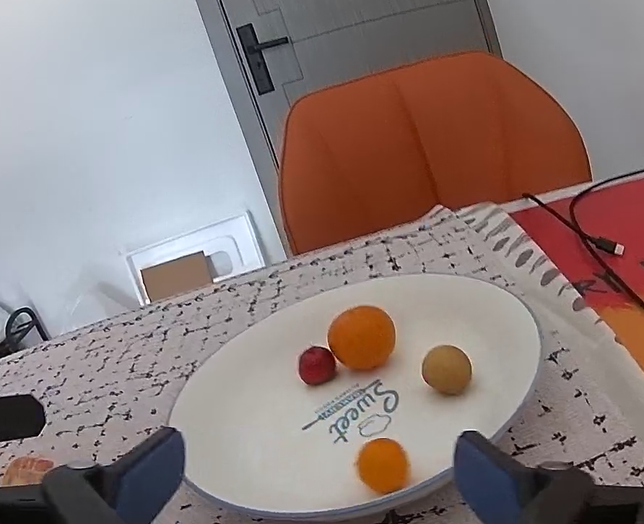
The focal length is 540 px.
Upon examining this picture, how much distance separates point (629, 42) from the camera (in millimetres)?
873

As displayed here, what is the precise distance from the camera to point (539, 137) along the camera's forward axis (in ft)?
2.40

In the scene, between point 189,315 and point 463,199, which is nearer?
point 189,315

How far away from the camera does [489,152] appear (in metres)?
0.78

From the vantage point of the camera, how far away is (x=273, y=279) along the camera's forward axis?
0.53 metres

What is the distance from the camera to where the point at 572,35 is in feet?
3.58

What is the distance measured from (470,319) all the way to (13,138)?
1.84 metres

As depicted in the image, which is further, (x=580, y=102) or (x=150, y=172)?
(x=150, y=172)

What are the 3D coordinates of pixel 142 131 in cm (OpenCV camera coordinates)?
(-58.0, -43.4, 165.8)

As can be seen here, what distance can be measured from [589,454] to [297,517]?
0.13m

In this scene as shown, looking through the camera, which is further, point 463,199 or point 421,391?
point 463,199

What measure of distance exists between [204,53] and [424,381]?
1.54 metres

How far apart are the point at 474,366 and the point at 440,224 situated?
0.26 metres

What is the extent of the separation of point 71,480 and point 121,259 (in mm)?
1834

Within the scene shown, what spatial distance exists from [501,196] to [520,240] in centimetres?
39.6

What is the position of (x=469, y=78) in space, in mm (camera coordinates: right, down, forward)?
(228, -288, 785)

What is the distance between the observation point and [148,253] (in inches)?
69.75

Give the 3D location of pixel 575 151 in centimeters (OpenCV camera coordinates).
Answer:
(36.7, -16.7, 71.5)

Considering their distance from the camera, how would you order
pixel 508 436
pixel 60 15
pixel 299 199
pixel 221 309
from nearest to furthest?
pixel 508 436 < pixel 221 309 < pixel 299 199 < pixel 60 15

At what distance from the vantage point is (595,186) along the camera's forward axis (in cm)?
50.9

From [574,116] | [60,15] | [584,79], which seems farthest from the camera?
[60,15]

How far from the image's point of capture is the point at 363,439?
0.27 metres

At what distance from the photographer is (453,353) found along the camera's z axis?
0.905 ft
